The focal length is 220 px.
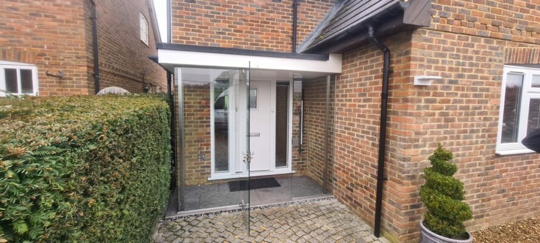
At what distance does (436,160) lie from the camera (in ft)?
8.96

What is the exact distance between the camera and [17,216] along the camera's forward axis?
0.81 meters

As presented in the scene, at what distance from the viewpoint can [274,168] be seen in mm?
5633

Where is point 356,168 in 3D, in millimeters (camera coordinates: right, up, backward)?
(1505, -816, -3850)

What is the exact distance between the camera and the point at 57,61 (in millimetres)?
4703

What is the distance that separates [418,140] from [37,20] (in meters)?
7.32

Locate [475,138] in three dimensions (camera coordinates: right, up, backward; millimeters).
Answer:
(3021, -245, -3260)

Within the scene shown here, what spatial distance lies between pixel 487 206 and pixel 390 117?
225 centimetres

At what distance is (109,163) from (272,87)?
413cm

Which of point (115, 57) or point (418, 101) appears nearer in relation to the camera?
point (418, 101)

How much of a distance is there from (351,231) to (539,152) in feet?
7.71

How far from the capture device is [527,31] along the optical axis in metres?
3.33

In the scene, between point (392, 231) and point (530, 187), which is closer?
point (392, 231)

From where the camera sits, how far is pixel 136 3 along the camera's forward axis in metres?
8.93

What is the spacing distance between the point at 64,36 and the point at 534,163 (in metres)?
9.23

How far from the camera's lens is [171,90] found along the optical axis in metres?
5.18

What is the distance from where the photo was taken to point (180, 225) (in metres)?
3.55

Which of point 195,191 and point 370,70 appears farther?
point 195,191

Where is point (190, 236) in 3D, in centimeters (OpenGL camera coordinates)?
(-117, -169, -327)

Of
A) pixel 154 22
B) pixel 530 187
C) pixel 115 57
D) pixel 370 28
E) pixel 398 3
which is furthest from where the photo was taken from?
pixel 154 22

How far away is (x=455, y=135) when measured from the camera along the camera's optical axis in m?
3.14

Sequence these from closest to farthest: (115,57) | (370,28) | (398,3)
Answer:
(398,3) < (370,28) < (115,57)

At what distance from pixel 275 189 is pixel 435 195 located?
2977 millimetres
